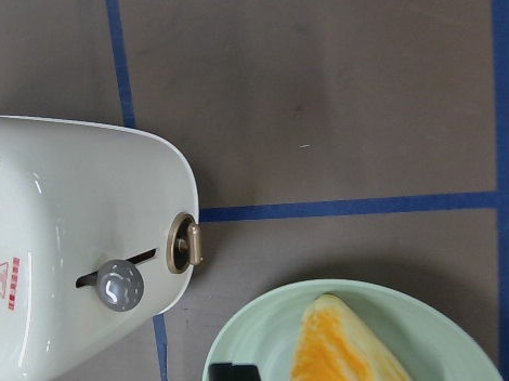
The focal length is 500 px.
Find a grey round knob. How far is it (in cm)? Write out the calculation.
Position in the image: (120, 280)
Edges: (119, 260), (119, 311)
Size in the image = 311 - 260 = 51 px
Actual size ≈ 2.4 cm
Depth = focal length * actual size / size in the image = 500 * 2.4 / 51 = 23.5 cm
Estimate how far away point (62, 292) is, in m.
0.232
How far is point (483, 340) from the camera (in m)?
0.326
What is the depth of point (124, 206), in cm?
26.7
